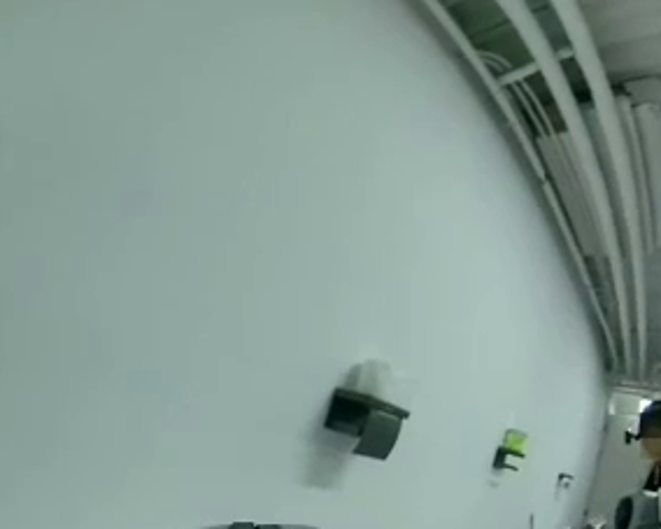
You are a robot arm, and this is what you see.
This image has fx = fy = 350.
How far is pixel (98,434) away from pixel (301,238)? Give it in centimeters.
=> 54.8 cm
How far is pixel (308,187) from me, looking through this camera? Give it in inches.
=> 31.2 in
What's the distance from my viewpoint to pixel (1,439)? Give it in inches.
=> 12.6 in
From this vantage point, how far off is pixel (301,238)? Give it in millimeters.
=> 762 mm
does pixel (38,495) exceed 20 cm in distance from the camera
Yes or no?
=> Yes
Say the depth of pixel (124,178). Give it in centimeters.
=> 52.3 cm
